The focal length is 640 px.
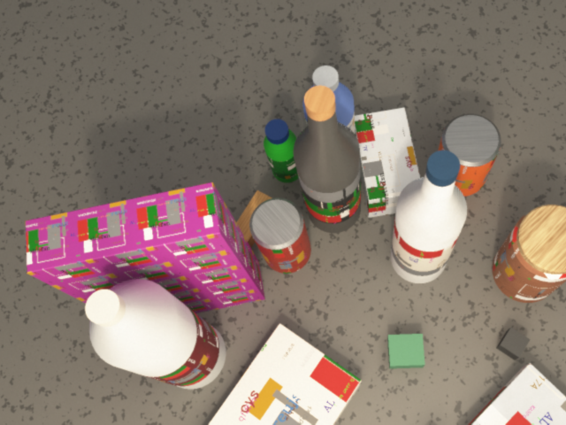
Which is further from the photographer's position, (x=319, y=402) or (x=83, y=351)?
(x=83, y=351)

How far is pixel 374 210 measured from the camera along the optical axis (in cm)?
86.5

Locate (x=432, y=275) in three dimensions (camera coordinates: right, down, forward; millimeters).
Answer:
(194, 82, 823)

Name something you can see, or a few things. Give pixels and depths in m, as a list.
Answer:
- box (149, 247): 0.606 m
- block (406, 351): 0.794 m
- bottle (428, 220): 0.656 m

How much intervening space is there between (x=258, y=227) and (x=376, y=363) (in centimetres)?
23.5

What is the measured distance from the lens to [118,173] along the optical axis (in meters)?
0.961

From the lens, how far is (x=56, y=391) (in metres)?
0.862

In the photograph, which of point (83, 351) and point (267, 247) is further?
point (83, 351)

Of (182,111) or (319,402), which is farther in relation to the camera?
(182,111)

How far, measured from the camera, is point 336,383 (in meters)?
0.789

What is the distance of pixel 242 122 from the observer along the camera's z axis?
0.966 metres

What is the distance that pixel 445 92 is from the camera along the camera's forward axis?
0.943 meters

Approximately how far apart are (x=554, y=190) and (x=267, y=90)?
441 millimetres

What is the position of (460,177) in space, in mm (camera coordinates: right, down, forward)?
(230, -45, 822)

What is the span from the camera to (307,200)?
81.4 cm

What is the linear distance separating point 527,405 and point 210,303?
40.8 cm

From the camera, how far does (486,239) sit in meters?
0.860

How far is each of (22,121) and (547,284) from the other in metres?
0.793
